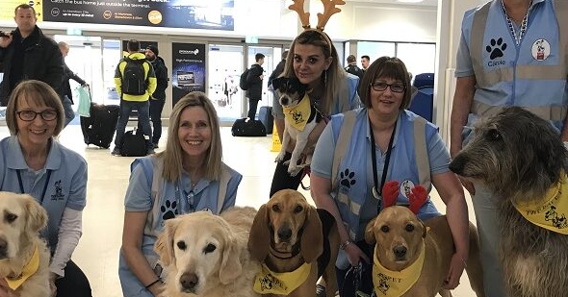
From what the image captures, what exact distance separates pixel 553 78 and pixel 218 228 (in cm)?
147

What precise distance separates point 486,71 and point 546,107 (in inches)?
11.3

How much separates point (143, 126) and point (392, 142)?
7.62 meters

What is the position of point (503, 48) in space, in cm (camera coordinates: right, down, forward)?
(92, -42, 246)

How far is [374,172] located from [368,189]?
0.30 feet

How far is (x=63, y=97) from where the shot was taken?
687 cm

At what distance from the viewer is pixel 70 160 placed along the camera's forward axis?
108 inches

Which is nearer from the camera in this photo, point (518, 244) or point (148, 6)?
point (518, 244)

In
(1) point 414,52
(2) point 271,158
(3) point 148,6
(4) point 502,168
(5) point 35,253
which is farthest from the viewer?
(1) point 414,52

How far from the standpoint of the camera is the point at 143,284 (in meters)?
2.64

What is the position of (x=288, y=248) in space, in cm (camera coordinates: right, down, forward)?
(2, 40, 240)

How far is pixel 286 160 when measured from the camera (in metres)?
3.95

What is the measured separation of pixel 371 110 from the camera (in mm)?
2810

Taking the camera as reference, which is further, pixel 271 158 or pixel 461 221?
pixel 271 158

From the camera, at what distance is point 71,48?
55.2ft

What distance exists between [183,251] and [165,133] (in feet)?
41.7

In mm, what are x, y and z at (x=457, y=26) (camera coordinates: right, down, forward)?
(2336, -1644, 7978)

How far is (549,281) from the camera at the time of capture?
81.2 inches

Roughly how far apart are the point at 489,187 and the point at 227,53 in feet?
51.6

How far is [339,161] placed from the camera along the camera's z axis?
286cm

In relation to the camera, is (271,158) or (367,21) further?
(367,21)

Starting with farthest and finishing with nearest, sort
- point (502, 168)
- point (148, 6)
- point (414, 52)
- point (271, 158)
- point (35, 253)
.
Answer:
point (414, 52), point (148, 6), point (271, 158), point (35, 253), point (502, 168)

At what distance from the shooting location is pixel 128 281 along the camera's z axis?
2.68 meters
